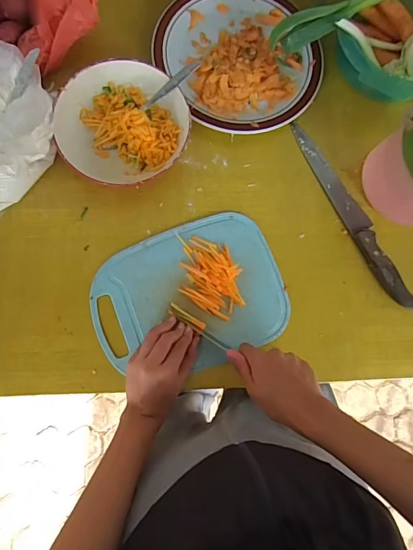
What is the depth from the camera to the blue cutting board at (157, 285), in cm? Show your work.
Edges: (90, 316), (279, 269)
Real size parallel to the image plane ≈ 25.4 cm
Size in pixels = sqrt((279 - 90)^2 + (316 - 269)^2) = 195 px
Focal length ≈ 400 px
Distance = focal length * real size / size in pixels = 400 * 25.4 / 195 = 52.1 cm
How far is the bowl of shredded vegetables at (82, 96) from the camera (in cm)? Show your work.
Edges: (52, 122), (190, 122)
Real size parallel to the image plane ≈ 18.5 cm
Size in pixels = 190 - 52 = 138 px
Distance = focal length * real size / size in pixels = 400 * 18.5 / 138 = 53.6 cm
